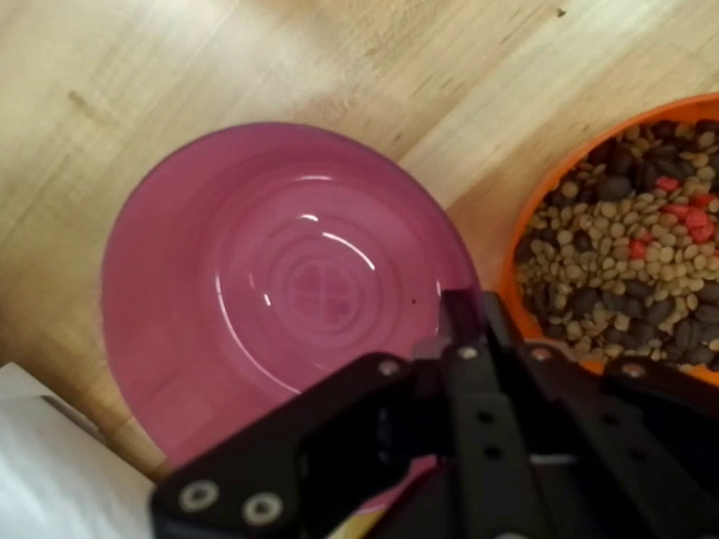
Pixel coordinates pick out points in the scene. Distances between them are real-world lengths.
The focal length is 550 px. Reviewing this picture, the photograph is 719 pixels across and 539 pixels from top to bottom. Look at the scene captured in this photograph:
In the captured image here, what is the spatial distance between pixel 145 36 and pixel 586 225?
17.0 centimetres

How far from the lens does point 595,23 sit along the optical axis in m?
0.18

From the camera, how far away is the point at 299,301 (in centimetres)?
21.9

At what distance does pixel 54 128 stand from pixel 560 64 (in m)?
0.19

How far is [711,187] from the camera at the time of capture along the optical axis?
0.18m

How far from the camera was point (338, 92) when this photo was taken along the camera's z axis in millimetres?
201

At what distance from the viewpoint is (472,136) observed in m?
0.20

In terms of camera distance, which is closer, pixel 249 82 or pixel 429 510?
pixel 429 510

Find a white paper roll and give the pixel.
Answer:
[30,457]

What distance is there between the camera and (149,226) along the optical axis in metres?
0.19

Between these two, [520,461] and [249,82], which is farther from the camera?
[249,82]

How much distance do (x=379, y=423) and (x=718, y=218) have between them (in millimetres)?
146

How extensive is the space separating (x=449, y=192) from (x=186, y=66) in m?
0.11

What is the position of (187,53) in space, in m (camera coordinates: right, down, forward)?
(-0.062, -0.078, 0.201)

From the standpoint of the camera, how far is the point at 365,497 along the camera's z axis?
113 mm

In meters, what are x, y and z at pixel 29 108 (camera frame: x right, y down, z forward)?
(-0.126, -0.061, 0.214)

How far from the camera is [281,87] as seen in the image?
0.20 metres

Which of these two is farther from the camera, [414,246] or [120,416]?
[120,416]

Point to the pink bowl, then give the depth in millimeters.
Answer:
[315, 292], 217 millimeters
